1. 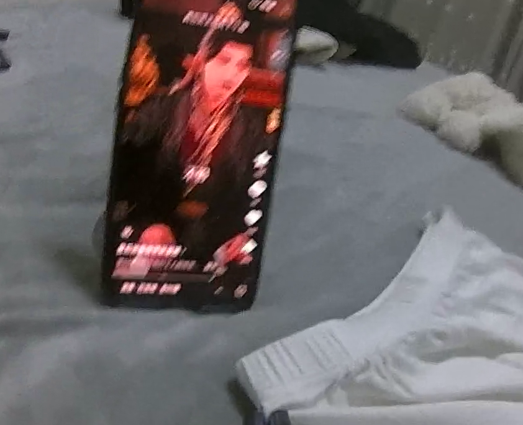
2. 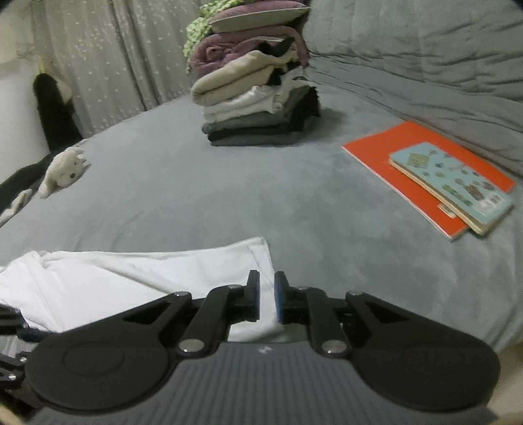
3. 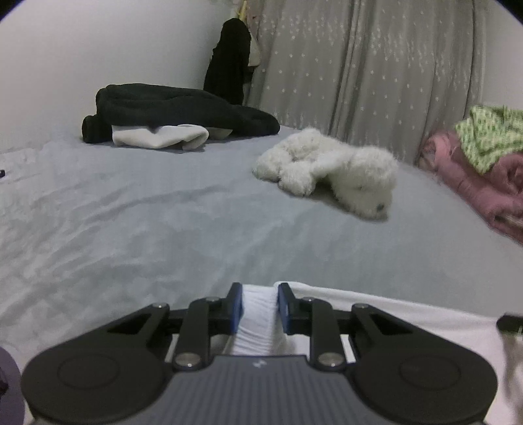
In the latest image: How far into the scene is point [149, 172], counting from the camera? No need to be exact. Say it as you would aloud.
thirty-nine centimetres
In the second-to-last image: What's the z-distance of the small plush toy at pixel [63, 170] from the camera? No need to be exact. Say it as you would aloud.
sixty-one centimetres
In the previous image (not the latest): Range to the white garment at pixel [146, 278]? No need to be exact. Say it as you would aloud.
twenty-three centimetres
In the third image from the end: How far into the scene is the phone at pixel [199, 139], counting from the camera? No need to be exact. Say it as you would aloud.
twenty centimetres
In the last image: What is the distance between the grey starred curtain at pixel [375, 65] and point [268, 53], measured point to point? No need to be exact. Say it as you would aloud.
one hundred centimetres
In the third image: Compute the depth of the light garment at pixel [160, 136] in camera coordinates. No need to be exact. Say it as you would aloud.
fifty-three centimetres
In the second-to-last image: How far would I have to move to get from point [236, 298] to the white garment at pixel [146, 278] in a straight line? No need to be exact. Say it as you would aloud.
eighteen centimetres
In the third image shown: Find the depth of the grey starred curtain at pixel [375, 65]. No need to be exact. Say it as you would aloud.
one hundred fifty-nine centimetres
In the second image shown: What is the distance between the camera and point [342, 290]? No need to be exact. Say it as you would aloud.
eighteen centimetres
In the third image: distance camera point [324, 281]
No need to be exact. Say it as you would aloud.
twenty-two centimetres
